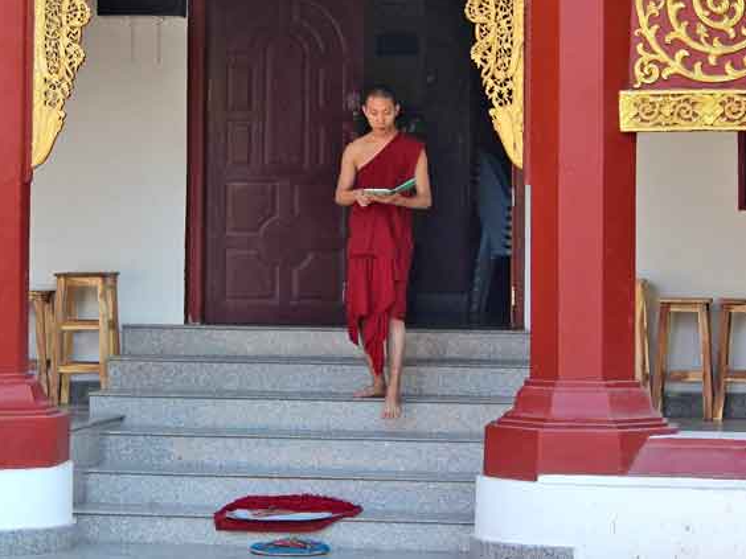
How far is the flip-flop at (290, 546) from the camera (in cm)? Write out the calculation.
Edges: (249, 546), (330, 546)
Real span ≈ 34.5 cm
Span in the image = 330 - 249 = 81 px
Focal length ≈ 2160 px
Depth = focal length · real span / span in the image = 2160 · 34.5 / 81 = 920.0 cm
